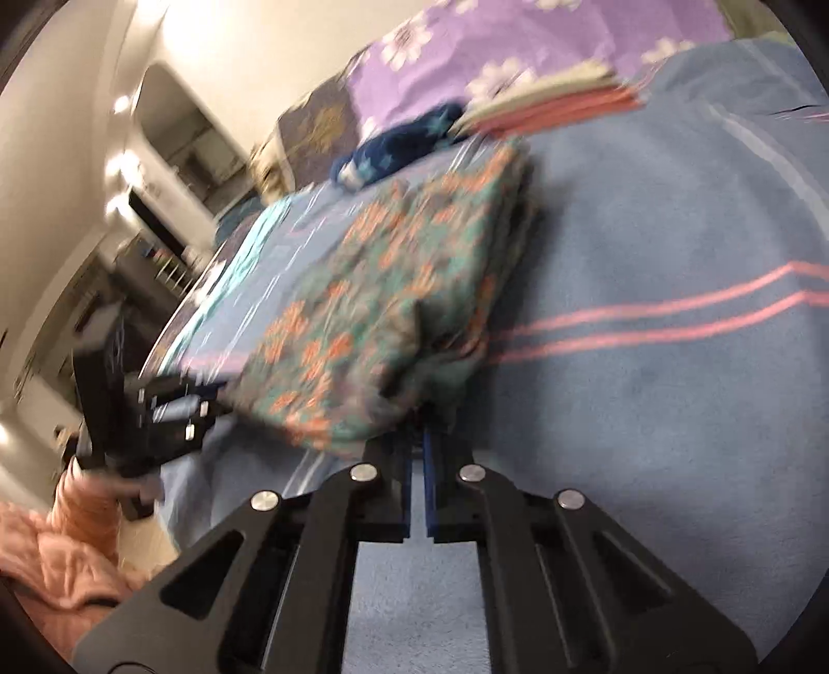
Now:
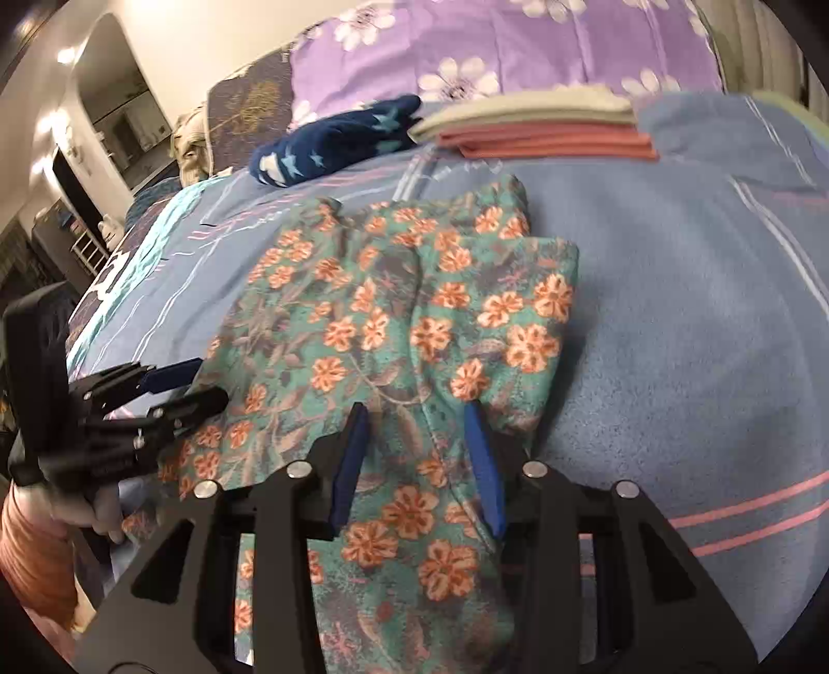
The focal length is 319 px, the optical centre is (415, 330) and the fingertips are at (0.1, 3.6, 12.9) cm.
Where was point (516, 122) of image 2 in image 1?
[529, 102]
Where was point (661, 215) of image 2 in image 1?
[642, 147]
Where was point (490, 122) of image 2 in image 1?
[509, 106]
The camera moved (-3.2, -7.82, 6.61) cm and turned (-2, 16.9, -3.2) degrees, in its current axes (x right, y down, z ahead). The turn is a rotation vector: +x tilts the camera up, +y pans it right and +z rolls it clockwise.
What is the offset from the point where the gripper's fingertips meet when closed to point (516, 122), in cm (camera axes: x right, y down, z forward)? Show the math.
Same point in image 1: (529, 102)
Lens distortion: too large to triangulate
Depth ~ 23.7 cm
Right of the camera ~ 9.3 cm
Down from the camera ~ -19.2 cm
From the fingertips = (right, down, depth) - fingertips = (9.3, -19.2, 23.7) - (0.1, 3.6, 12.9) = (9.2, -22.8, 10.8) cm
Is that point where the fingertips would close? no
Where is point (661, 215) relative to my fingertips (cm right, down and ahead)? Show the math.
Same point in image 1: (642, 147)
Lens distortion: too large to triangulate
Depth ~ 15.3 cm
Right of the camera ~ 16.2 cm
Down from the camera ~ -7.6 cm
From the fingertips = (right, down, depth) - fingertips = (16.2, -7.6, 15.3) - (0.1, 3.6, 12.9) = (16.1, -11.2, 2.4) cm
Is that point where the fingertips would close? no
